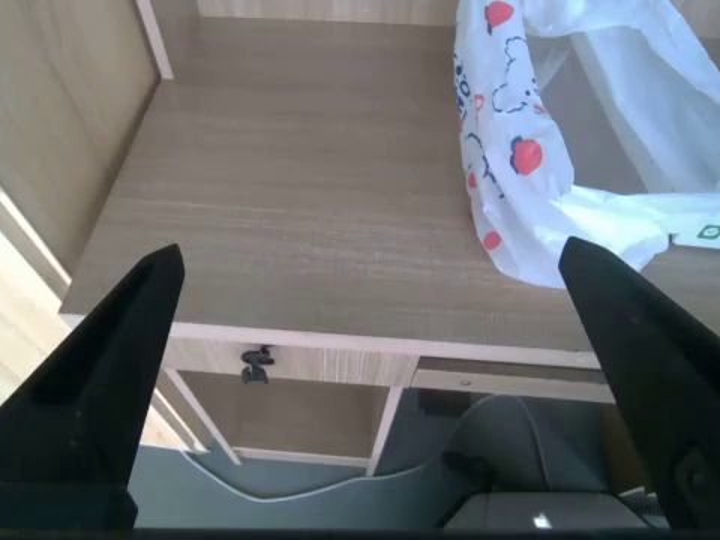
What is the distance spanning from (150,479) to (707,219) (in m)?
1.02

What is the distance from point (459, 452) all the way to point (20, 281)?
2.926 feet

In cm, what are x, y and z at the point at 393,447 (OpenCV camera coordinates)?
(6.9, 37.8, 104.9)

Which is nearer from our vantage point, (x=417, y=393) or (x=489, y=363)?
(x=489, y=363)

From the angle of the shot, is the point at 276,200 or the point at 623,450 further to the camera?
the point at 623,450

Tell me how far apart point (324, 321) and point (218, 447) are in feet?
2.44

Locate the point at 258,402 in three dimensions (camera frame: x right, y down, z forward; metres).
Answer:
(-0.204, 0.265, 0.966)

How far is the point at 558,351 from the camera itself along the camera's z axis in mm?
419

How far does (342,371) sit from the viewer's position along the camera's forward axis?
517 millimetres

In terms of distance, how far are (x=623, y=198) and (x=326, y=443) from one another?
2.475ft

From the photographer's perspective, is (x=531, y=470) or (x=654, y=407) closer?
(x=654, y=407)

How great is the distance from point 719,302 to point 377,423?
19.94 inches

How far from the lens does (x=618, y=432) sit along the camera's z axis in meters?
1.05

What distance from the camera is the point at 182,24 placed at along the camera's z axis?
60.5cm

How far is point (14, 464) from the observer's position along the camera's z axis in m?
0.07

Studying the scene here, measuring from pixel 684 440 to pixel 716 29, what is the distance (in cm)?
81.2

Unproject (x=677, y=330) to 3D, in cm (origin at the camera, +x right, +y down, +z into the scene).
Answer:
(5.7, 1.1, 9.3)

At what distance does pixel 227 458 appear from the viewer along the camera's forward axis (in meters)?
1.01

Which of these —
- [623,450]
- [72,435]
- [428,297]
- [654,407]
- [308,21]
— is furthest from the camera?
[623,450]

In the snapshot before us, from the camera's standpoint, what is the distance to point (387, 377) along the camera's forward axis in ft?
1.73

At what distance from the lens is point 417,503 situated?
993mm

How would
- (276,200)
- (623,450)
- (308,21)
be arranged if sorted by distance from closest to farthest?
(276,200) < (308,21) < (623,450)

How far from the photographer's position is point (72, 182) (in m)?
0.45
